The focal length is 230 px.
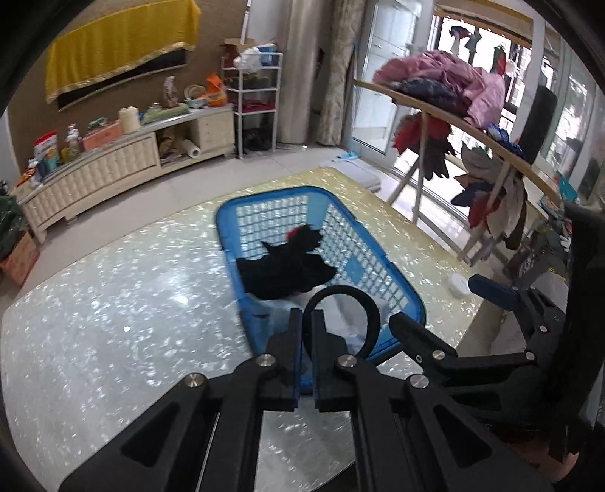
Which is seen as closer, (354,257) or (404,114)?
(354,257)

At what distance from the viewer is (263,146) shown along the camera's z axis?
1722mm

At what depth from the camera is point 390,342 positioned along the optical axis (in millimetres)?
191

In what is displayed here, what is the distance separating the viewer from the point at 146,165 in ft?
4.01

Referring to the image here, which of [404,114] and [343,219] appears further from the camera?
[404,114]

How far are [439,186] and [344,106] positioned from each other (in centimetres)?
108.0

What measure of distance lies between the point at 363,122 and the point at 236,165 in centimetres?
135.5

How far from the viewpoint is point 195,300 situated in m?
0.34

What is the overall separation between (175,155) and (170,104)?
40.2 cm

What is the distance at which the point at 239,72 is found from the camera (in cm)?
115.1

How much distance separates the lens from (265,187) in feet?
1.92

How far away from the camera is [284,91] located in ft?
4.93

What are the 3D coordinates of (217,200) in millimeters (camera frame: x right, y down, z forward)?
(-214, -129, 530)

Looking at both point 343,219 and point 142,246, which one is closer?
point 343,219

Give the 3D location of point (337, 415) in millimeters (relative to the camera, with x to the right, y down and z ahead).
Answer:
(42, 215, 250)

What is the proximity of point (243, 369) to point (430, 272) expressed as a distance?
1.540 feet

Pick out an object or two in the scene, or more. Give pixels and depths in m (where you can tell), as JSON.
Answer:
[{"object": "basket", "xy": [397, 287], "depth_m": 0.253}, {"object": "band", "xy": [342, 302]}]

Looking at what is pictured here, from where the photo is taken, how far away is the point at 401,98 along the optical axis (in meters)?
0.46
